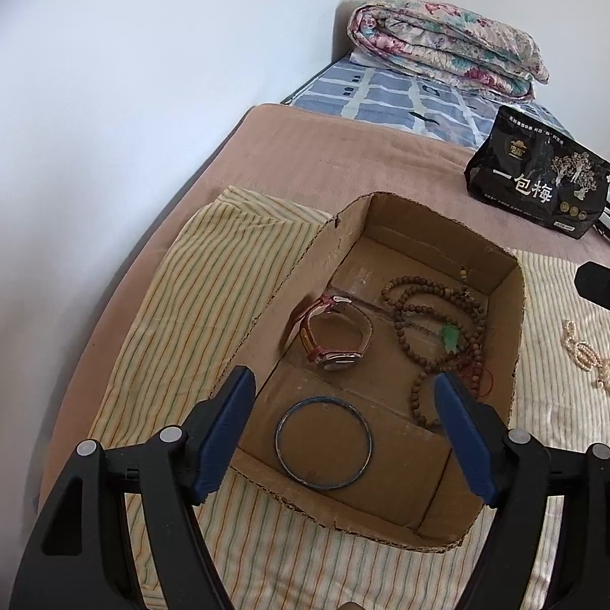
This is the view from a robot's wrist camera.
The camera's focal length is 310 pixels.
| the rose-gold watch est. width (metres) | 0.056 |
| the floral quilt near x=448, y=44 depth from viewpoint (metres) | 0.775 |
| depth to the striped cloth near x=240, y=250 (metres) | 0.299 |
| the black snack bag depth estimate (metres) | 0.371 |
| Distance (the black snack bag near x=530, y=170, the striped cloth near x=240, y=250) (metres) | 0.407 |
